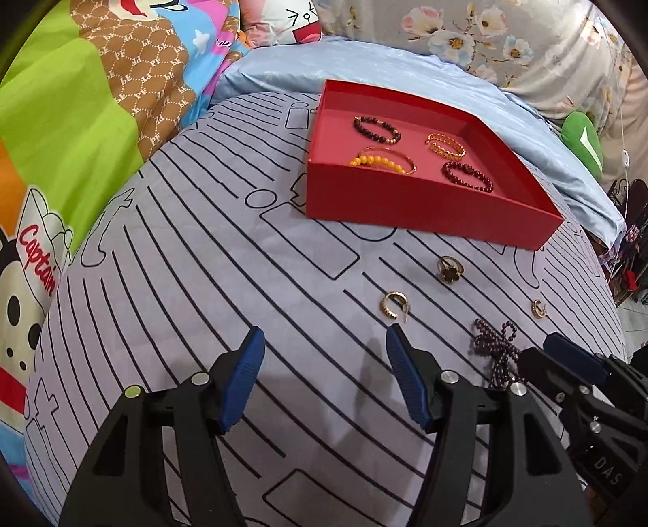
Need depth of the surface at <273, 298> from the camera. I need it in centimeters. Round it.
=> 14 centimeters
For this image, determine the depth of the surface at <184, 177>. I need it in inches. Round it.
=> 8 inches
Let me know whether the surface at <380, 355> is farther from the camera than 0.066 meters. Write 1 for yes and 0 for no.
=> 1
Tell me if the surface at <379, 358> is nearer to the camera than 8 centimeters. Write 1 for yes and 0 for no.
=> 0
